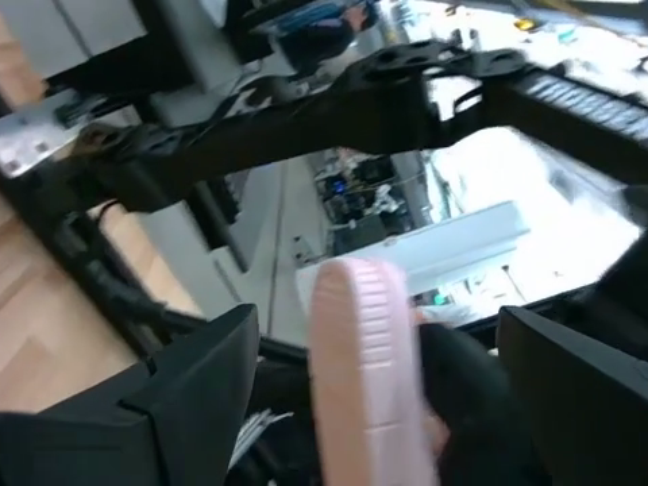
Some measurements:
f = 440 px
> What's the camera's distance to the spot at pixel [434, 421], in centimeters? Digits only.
17.2
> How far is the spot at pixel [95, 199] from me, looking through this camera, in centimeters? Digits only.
44.8
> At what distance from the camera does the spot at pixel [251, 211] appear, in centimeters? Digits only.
92.3
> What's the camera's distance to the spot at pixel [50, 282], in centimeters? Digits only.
45.3
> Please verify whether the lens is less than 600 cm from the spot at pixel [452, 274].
Yes
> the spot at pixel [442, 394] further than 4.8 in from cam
Yes
